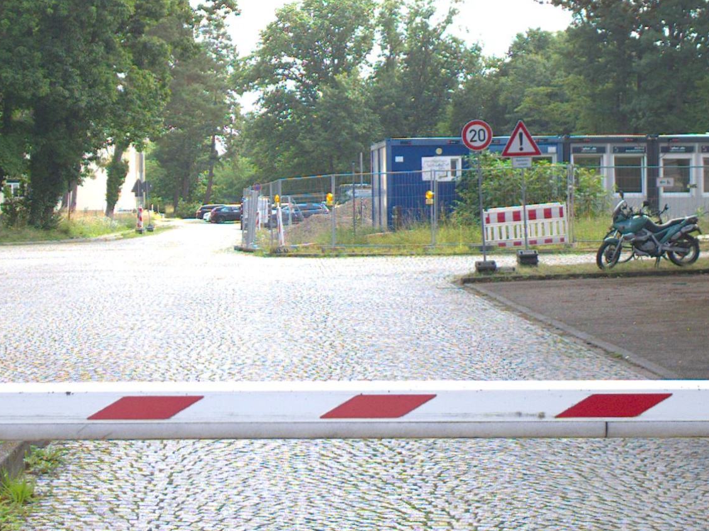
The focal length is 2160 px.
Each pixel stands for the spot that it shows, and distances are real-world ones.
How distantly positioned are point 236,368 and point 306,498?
26.9 feet

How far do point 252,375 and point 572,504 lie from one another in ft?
25.5

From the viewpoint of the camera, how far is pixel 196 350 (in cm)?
2169

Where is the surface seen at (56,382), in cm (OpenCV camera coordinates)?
(-244, 96, 1766)

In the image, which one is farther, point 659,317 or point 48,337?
point 659,317

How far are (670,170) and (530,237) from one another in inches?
351

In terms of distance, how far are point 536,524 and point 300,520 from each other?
1.17 metres

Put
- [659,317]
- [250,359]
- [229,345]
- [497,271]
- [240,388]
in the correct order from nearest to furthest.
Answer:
1. [240,388]
2. [250,359]
3. [229,345]
4. [659,317]
5. [497,271]

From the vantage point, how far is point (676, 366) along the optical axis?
2131cm

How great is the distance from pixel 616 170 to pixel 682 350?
35088 millimetres

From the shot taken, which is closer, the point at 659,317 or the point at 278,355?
the point at 278,355

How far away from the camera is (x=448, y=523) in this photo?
1067 cm

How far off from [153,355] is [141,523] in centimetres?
1047

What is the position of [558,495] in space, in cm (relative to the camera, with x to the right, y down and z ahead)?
(112, 125, 1189)

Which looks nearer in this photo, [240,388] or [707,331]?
[240,388]

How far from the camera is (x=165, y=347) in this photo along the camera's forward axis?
869 inches

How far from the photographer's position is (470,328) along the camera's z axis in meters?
27.0

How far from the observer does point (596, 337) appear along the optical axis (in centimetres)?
2573

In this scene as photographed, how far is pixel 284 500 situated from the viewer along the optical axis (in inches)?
445

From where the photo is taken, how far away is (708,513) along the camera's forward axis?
455 inches

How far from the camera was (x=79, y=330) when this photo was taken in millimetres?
24478

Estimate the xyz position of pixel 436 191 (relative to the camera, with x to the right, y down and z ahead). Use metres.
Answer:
(2.27, -2.03, 59.37)

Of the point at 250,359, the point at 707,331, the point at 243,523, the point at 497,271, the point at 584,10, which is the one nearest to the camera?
the point at 243,523
